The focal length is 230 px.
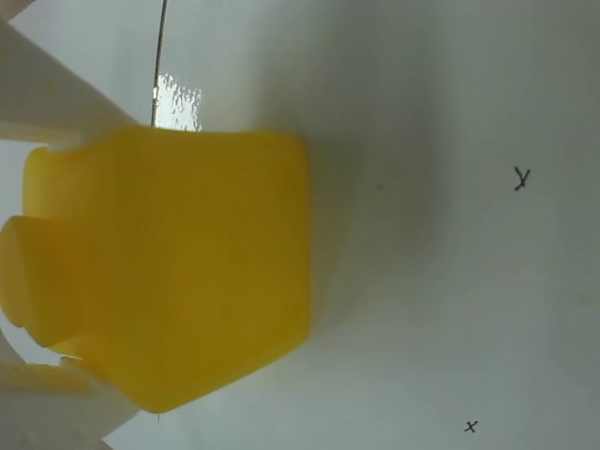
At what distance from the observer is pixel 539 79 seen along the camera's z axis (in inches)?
2.82

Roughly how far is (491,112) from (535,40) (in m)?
0.023

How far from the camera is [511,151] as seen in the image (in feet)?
0.256

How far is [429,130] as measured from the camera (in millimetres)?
88

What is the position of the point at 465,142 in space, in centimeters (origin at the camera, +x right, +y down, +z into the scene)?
(6.2, -3.0, 8.3)

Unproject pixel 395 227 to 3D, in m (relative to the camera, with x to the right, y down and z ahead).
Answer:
(0.043, 0.001, 0.098)

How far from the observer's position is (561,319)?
77 millimetres

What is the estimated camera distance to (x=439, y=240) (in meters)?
0.092

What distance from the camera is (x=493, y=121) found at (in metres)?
0.079

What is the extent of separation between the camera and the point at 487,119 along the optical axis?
0.079m

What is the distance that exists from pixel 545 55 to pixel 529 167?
3.5cm

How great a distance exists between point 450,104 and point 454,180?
0.091 feet

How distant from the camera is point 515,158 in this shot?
0.078 meters

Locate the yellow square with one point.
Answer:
[187,272]

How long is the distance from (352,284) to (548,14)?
0.116 metres
